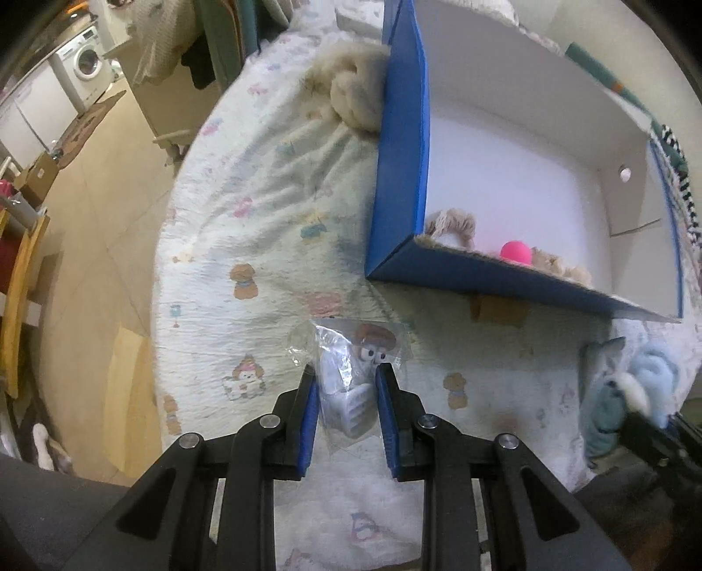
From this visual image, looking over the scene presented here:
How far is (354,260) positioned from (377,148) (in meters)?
0.123

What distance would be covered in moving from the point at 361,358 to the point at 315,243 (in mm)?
109

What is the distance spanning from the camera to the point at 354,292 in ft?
0.617

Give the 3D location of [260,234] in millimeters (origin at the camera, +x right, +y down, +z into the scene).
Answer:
(-67, -50, 197)

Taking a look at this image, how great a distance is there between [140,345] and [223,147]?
0.507 meters

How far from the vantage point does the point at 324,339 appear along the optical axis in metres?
0.113

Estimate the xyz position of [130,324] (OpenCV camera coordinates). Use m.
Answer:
(-0.685, 0.080, 0.645)

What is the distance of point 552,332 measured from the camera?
19.9 centimetres

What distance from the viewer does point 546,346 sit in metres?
0.195

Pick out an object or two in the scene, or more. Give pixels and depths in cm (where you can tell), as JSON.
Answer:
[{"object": "printed bedspread", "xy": [246, 246], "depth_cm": 19.2}, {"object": "blue box", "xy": [397, 185]}, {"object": "light blue plush", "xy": [636, 395]}, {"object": "clear plastic bag", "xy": [351, 378]}, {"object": "pink ball", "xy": [517, 251], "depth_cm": 18.3}, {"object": "beige plush", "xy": [356, 92], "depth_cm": 20.1}]

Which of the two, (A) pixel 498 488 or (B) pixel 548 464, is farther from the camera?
(B) pixel 548 464

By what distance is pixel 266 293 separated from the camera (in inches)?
7.29

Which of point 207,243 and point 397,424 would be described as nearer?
point 397,424

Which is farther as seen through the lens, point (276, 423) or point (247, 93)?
point (247, 93)

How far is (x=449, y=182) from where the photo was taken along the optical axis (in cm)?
21.4

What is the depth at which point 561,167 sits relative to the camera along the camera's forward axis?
22.5 cm

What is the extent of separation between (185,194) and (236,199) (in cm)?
6.1

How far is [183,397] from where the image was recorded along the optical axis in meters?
0.148
